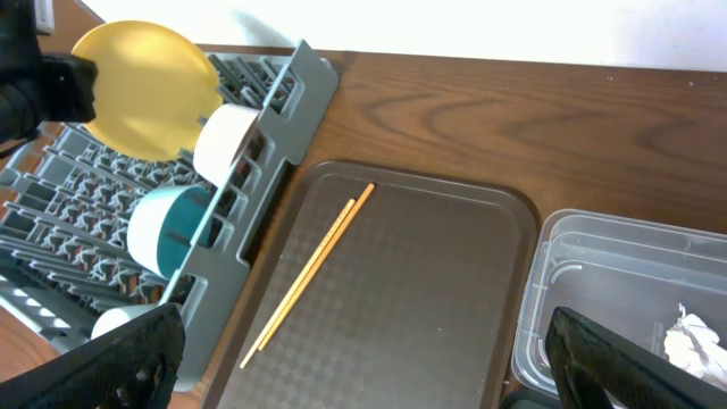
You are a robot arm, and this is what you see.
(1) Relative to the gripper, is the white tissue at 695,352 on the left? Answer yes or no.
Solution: no
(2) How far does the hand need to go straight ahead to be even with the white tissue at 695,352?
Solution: The white tissue at 695,352 is 14.2 cm ahead.
